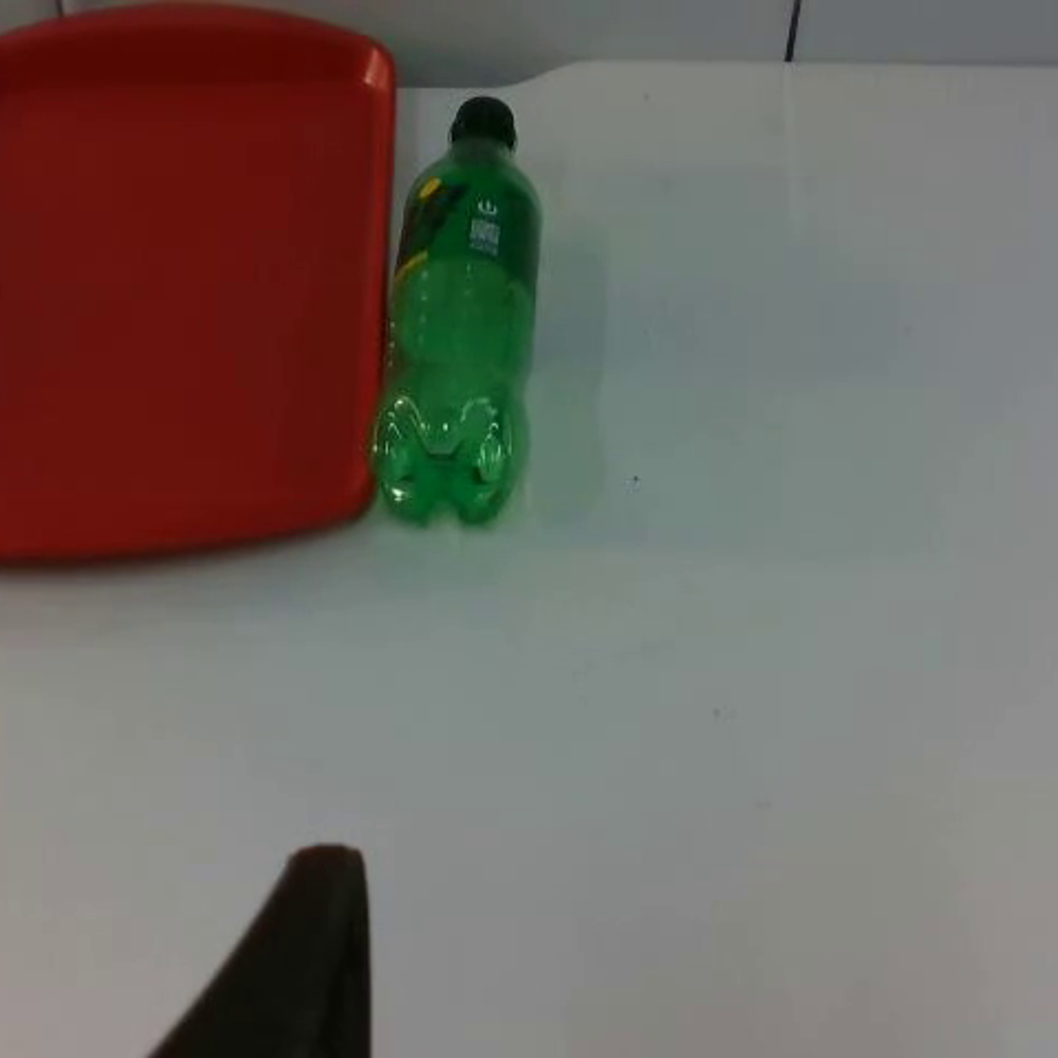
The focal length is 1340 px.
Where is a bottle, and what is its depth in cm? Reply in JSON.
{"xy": [452, 428], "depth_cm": 48.1}
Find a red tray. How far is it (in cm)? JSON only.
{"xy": [89, 336], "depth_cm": 59.9}
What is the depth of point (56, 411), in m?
0.569
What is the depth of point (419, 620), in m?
0.488
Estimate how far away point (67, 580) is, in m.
0.509
